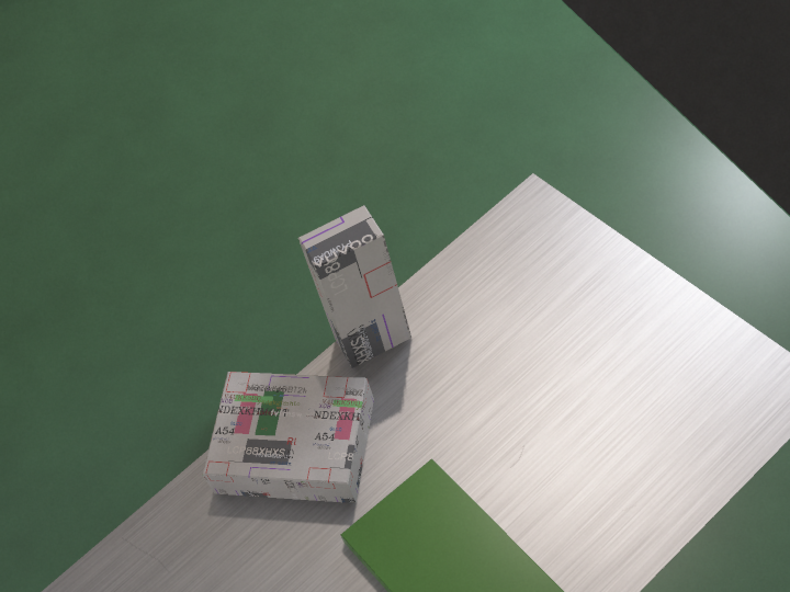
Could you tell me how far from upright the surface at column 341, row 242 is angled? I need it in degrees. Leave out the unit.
90

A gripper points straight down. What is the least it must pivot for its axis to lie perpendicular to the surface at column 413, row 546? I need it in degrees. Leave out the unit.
0

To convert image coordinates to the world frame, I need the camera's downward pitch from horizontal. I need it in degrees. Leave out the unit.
55

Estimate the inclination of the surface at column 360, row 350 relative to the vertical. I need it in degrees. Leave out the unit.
0

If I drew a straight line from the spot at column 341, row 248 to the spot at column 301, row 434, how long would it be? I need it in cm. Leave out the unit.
10.9

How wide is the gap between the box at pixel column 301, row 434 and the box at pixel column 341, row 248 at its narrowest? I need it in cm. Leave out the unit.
2.0

